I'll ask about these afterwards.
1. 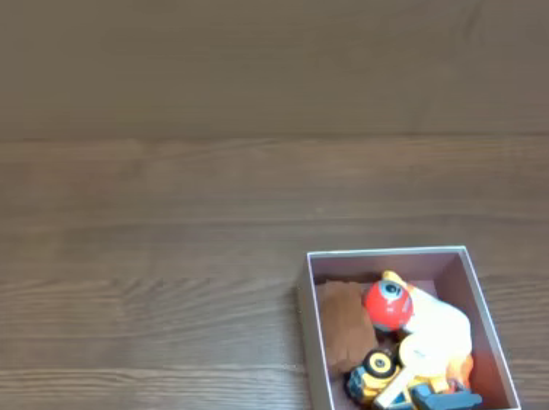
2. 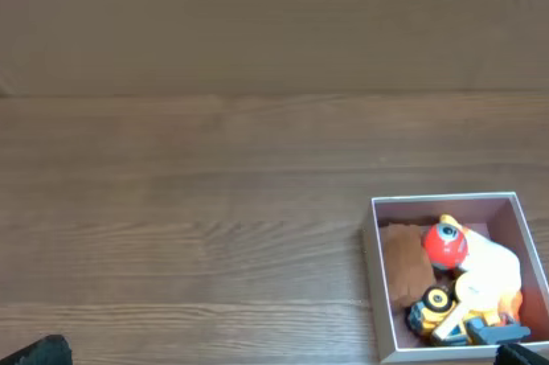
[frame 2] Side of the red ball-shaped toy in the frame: right.
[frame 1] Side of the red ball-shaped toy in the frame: right.
